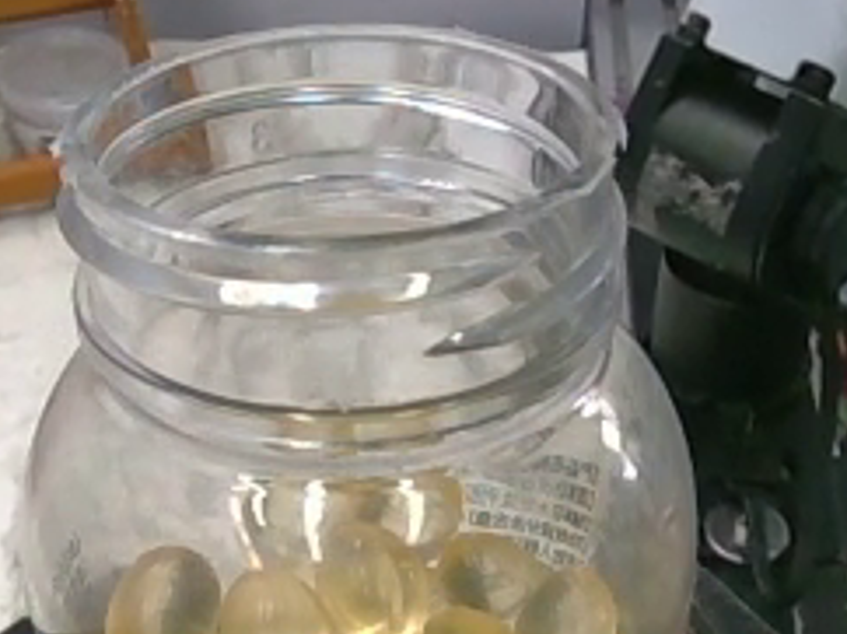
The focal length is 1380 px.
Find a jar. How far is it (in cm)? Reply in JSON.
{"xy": [355, 541], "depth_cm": 9.2}
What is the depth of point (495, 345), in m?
0.090
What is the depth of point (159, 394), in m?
0.091
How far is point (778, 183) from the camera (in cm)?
44.0
